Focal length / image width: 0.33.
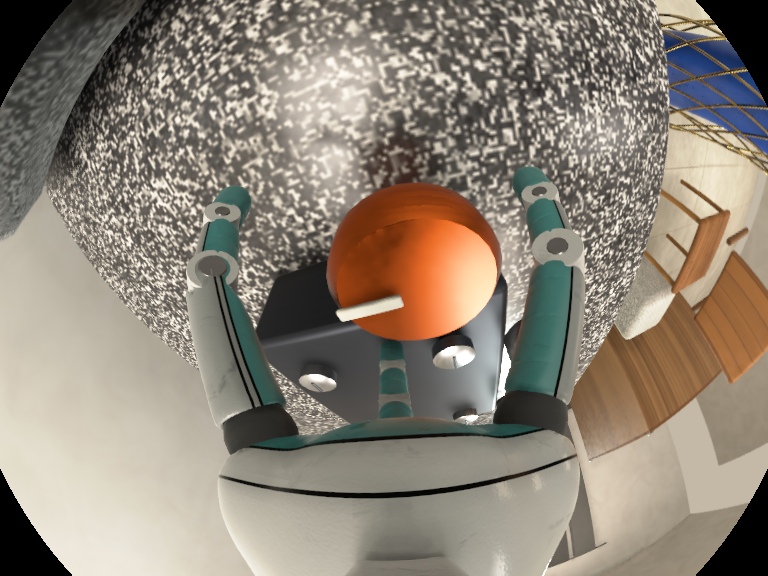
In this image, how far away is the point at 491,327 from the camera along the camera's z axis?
18.9cm

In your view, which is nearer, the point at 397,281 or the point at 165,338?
the point at 397,281

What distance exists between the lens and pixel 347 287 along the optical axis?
12.0cm

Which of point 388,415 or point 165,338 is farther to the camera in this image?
point 165,338

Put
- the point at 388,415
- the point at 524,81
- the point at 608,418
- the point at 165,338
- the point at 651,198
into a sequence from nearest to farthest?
the point at 388,415, the point at 524,81, the point at 651,198, the point at 165,338, the point at 608,418

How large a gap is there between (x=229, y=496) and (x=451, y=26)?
0.859ft

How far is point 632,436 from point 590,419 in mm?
799

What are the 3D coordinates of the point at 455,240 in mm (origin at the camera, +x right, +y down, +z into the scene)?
(30, -20, 104)

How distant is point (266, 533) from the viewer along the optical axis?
2.3cm

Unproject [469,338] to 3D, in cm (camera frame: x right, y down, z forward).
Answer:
(6.6, 3.9, 18.7)

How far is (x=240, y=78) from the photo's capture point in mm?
133

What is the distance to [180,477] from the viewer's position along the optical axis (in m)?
0.639

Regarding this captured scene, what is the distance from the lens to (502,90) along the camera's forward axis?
0.488 ft

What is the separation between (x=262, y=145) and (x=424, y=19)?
0.167 meters

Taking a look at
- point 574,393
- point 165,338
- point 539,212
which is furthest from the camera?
point 574,393

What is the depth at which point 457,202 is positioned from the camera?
101 millimetres

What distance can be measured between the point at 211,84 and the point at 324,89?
0.103 m

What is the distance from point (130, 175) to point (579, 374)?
977 mm

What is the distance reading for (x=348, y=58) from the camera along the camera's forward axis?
0.442 ft

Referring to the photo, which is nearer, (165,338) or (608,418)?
(165,338)

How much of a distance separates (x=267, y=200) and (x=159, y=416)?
1.159 meters

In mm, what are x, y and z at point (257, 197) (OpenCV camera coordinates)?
(-119, -85, 209)

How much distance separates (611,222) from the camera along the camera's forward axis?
228 millimetres
